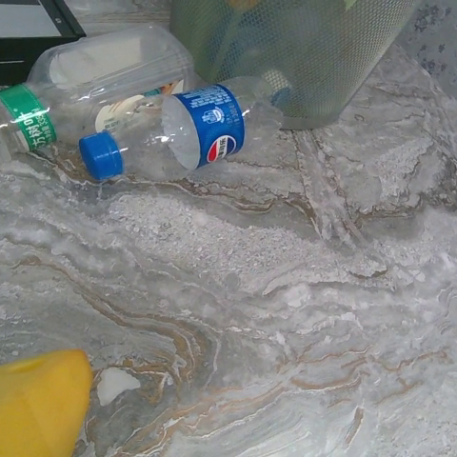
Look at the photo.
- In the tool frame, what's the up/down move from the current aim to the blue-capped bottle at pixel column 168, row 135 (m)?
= 0.017 up
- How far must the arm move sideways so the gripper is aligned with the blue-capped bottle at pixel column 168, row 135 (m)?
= 0.076 left
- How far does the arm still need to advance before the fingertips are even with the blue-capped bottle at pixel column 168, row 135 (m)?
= 0.199
